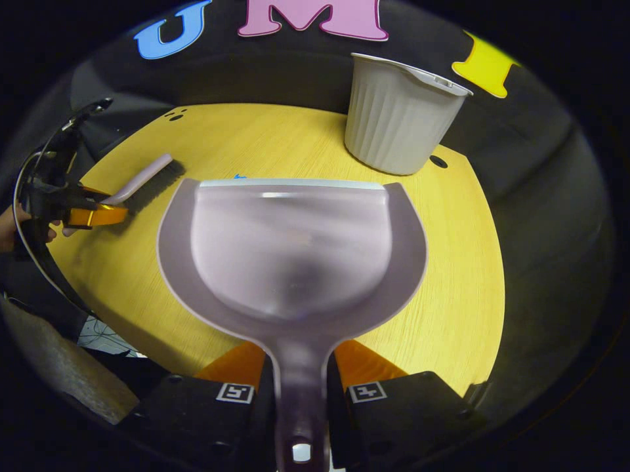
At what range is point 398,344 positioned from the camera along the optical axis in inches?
8.04

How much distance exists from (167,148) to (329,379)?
600 mm

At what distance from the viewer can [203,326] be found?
0.201 m

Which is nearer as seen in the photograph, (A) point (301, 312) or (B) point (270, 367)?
(B) point (270, 367)

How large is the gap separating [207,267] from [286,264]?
6.9 centimetres

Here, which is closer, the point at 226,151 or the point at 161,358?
the point at 161,358

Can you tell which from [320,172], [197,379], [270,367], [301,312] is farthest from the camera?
[320,172]

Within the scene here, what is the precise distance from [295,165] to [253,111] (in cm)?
34.7

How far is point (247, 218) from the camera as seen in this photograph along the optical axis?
0.180 meters

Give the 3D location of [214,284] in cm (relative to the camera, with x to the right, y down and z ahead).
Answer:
(-8.3, 4.6, 15.6)

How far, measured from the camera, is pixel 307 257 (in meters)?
0.179

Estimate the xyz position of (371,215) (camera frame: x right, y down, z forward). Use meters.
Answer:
(0.053, -0.022, 0.188)

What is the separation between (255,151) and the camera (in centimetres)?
38.3

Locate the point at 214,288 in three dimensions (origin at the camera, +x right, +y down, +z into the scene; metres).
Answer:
(-0.082, 0.049, 0.154)

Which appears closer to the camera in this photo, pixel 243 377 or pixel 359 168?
pixel 243 377

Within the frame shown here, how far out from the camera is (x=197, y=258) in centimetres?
16.1

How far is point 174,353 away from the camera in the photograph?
173mm

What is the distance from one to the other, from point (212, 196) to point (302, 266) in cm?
11.2

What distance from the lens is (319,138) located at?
422mm

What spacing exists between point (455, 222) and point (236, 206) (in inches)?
13.97

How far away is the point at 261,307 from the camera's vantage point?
15.7 centimetres

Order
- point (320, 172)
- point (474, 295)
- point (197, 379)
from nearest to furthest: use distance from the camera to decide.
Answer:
point (197, 379) < point (474, 295) < point (320, 172)

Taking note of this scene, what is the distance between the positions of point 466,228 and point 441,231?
0.229 ft
